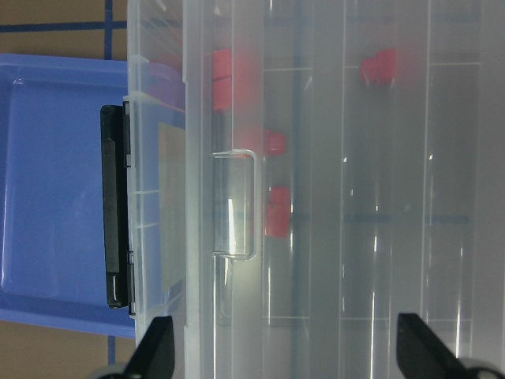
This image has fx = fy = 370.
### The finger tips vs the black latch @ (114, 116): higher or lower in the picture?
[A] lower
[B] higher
A

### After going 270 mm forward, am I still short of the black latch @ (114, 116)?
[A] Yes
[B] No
B

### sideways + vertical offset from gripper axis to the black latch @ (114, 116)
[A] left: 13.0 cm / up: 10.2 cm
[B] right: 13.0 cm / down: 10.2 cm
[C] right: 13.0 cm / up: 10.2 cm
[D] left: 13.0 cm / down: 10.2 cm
A

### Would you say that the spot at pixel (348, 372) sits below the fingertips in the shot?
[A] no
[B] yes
B

